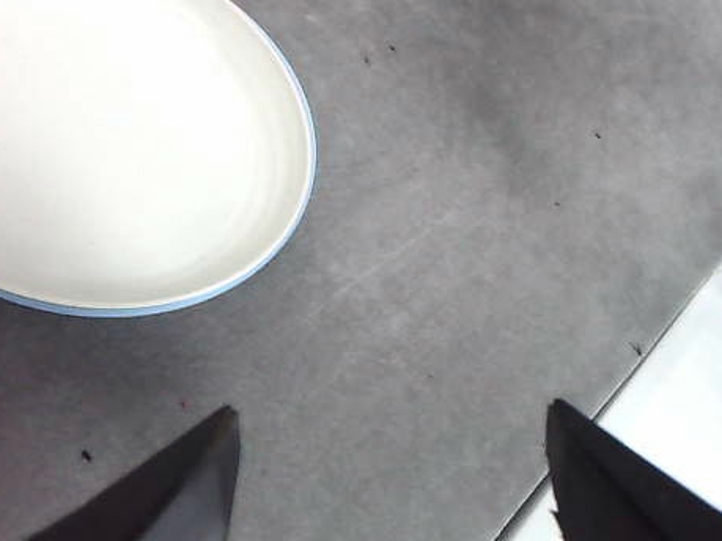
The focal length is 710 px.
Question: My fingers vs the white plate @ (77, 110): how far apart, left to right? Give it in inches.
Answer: 5.6 to the left

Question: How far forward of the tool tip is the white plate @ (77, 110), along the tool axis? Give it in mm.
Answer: 214

